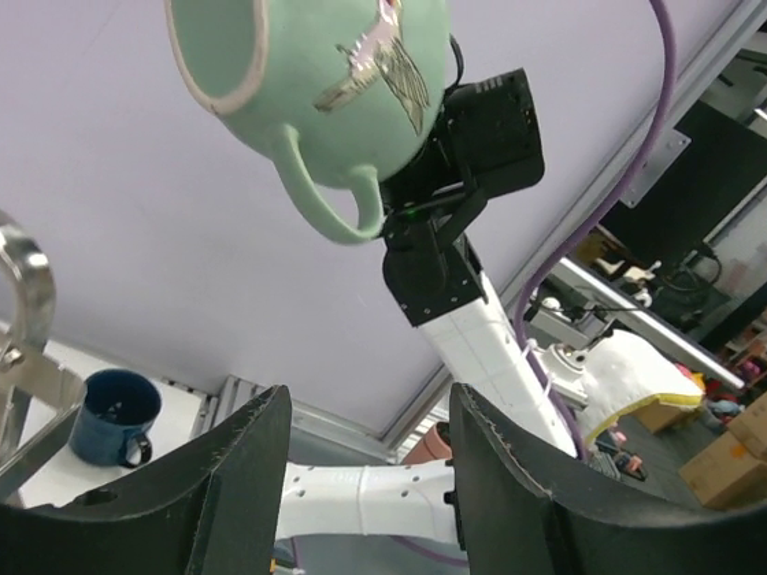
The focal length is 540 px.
Operator: how much to nudge the hand left or right for the mint green ceramic mug seen at (328, 85)
Robot: 1.2cm left, more or less.
Operator: How far ahead of your fingertips is the mint green ceramic mug seen at (328, 85), counting only the way the gripper faces?
Robot: 6.9cm from the fingertips.
